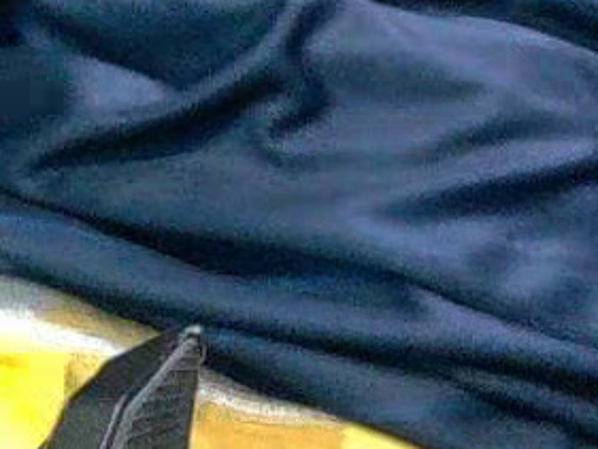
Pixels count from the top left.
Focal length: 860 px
Query: Tell me how far into the scene point <437, 435> sits, measured from the camera.
Result: 16.8 cm
Query: Estimate how far from the lens point <537, 235> is.
Result: 18.7 cm
Query: please estimate depth for point <94, 237>
Result: 19.8 cm
Query: Given point <543, 335> and point <118, 445>, return the one farther from the camera.
Result: point <543, 335>
